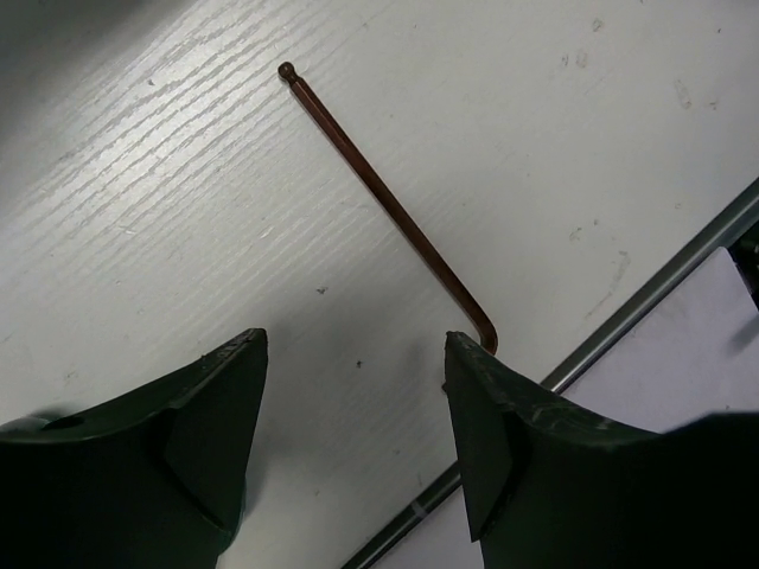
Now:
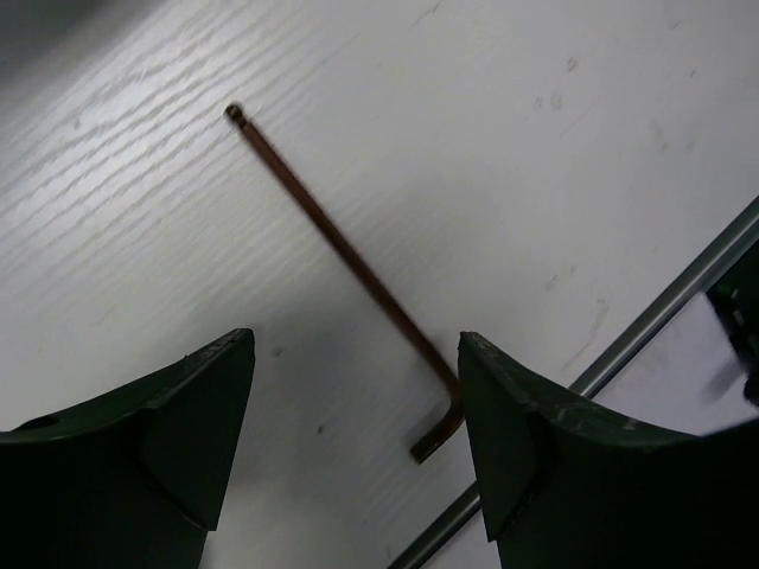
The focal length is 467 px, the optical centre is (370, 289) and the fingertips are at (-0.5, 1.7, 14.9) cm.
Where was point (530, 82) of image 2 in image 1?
[556, 41]
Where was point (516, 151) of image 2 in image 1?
[543, 107]
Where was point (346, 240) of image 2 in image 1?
[386, 187]
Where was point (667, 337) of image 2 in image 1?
[689, 288]
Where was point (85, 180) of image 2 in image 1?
[157, 132]
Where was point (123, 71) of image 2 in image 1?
[190, 35]
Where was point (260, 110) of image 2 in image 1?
[307, 70]
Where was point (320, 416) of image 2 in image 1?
[359, 352]
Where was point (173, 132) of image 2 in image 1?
[232, 89]
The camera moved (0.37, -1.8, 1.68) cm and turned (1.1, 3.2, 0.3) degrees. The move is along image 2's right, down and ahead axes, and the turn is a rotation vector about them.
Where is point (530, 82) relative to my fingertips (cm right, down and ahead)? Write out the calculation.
Same point in image 1: (556, 41)
Lens distortion: small
Without the rotation = (556, 41) rotated by (-1.1, -3.2, -0.3) degrees = (524, 56)
Parallax in y = 56 − 82 = -26 px
Pixels from centre = 56 − 289 = -233 px
Depth = (focal length × move down − pixels from centre × move ahead) / parallax = (467 × (-1.8) − (-233) × 1.68) / (-26) = (-840.6 − (-391.44)) / (-26) = -449.16 / (-26) = 17.3 cm
Right of the camera = (x − centre x) × depth / focal length = (530 − 370) × 17.3 / 467 = 5.9 cm
Down from the camera = (y − centre y) × depth / focal length = (82 − 289) × 17.3 / 467 = -7.7 cm
From the fingertips = (right, down, depth) − fingertips = (5.9, -7.7, 17.3) − (-0.5, 1.7, 14.9) = (6.4, -9.4, 2.4) cm
Between the fingers? no
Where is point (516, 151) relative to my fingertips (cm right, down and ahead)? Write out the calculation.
Same point in image 1: (543, 107)
Lens distortion: small
Without the rotation = (543, 107) rotated by (-1.1, -3.2, -0.3) degrees = (512, 120)
Parallax in y = 120 − 151 = -31 px
Pixels from centre = 120 − 289 = -169 px
Depth = (focal length × move down − pixels from centre × move ahead) / parallax = (467 × (-1.8) − (-169) × 1.68) / (-31) = (-840.6 − (-283.92)) / (-31) = -556.68 / (-31) = 18.0 cm
Right of the camera = (x − centre x) × depth / focal length = (516 − 370) × 18.0 / 467 = 5.6 cm
Down from the camera = (y − centre y) × depth / focal length = (151 − 289) × 18.0 / 467 = -5.3 cm
From the fingertips = (right, down, depth) − fingertips = (5.6, -5.3, 18.0) − (-0.5, 1.7, 14.9) = (6.1, -7.0, 3.1) cm
Between the fingers? no
